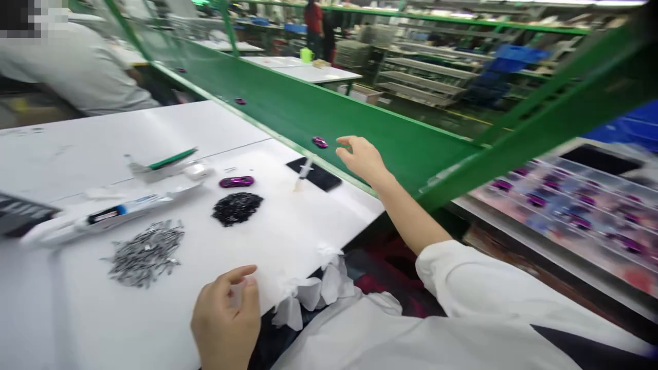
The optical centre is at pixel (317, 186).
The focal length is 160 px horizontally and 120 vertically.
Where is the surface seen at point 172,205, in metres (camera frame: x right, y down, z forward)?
(-0.287, 0.051, 0.321)

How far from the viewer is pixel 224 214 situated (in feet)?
0.989

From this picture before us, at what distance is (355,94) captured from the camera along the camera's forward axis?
4.720ft

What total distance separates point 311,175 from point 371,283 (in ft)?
1.146

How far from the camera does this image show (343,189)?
15.45 inches

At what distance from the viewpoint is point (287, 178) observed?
1.291 ft

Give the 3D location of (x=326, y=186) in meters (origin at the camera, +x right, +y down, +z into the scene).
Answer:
(0.021, 0.002, 0.387)

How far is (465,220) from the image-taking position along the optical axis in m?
0.336

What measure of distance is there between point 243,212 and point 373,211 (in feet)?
0.878

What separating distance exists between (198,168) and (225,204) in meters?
0.159

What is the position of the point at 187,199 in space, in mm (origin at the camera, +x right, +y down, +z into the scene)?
(-264, 36, 329)

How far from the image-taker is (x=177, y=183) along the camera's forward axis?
35.7 cm

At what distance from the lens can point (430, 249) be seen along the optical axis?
0.245 metres

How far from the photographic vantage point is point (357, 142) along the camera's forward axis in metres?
0.293

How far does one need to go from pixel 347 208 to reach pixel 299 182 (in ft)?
0.438

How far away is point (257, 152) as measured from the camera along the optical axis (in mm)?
489
